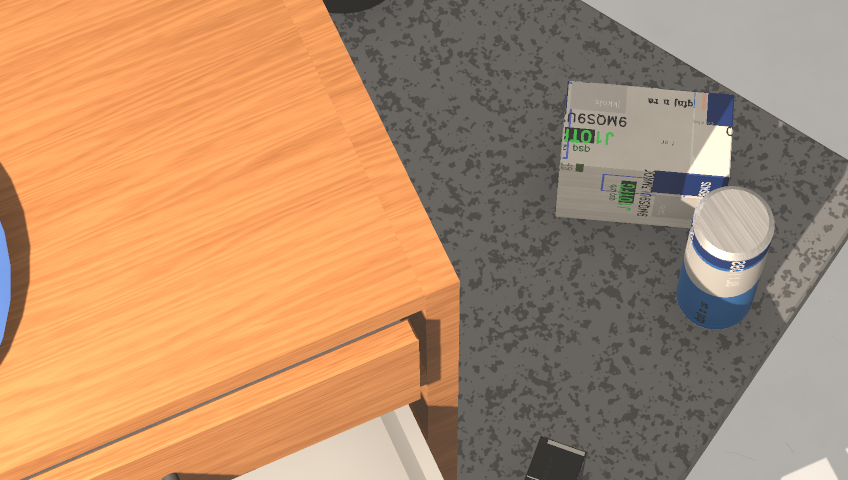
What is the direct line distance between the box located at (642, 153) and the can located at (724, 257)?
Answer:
11 cm
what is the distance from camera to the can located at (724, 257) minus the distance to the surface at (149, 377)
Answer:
47 cm
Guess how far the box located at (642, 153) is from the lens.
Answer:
169 cm
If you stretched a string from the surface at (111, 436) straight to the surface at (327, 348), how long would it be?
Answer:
11 cm
